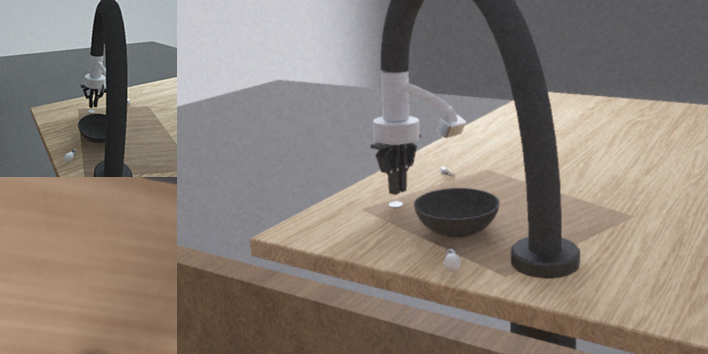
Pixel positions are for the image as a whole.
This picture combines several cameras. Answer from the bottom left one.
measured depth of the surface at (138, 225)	13.7 cm
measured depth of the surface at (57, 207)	13.1 cm
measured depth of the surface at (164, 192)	13.5 cm
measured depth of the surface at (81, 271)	14.0 cm
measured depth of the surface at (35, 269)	13.7 cm
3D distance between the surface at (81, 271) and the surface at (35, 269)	1.6 cm
